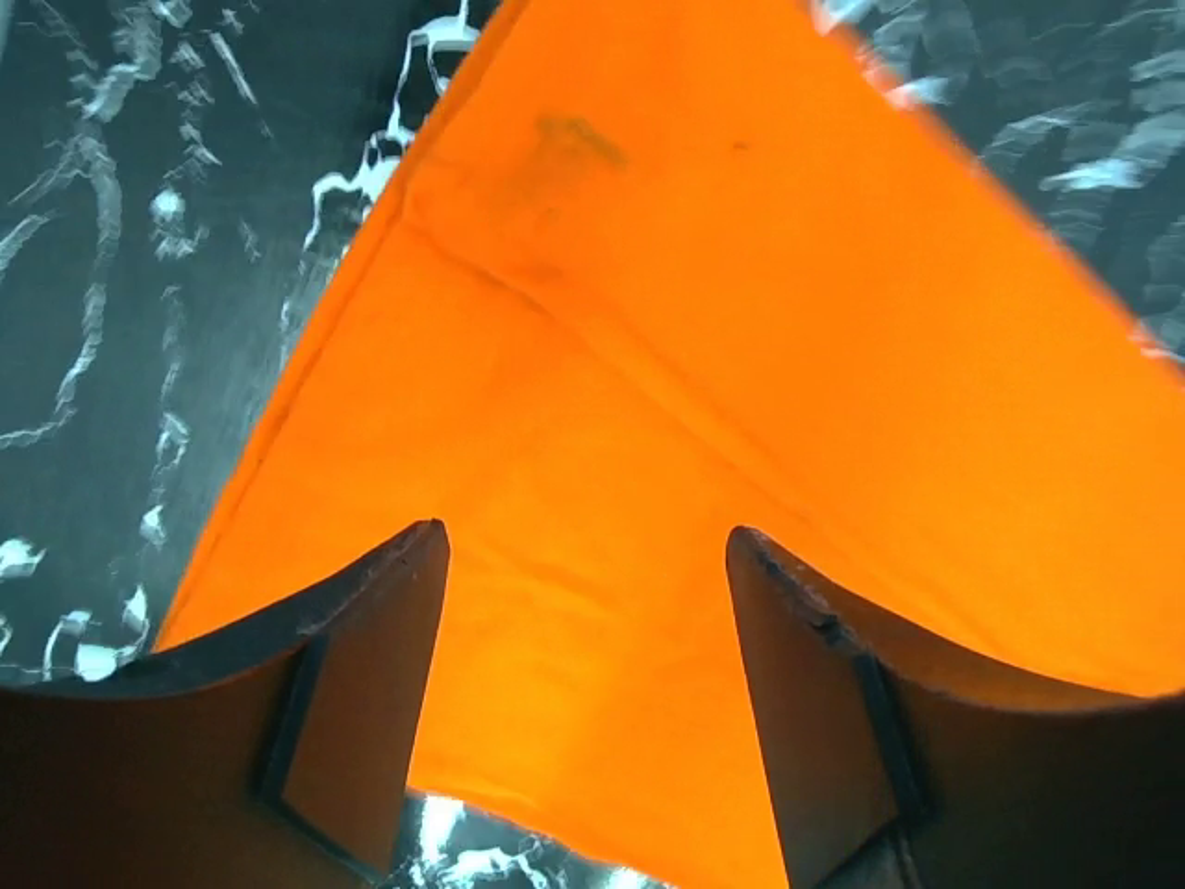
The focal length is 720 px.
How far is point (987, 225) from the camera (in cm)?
25.7
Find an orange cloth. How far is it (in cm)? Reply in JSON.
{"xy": [673, 291], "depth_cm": 24.5}
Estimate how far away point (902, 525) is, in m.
0.287
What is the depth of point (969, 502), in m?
0.288
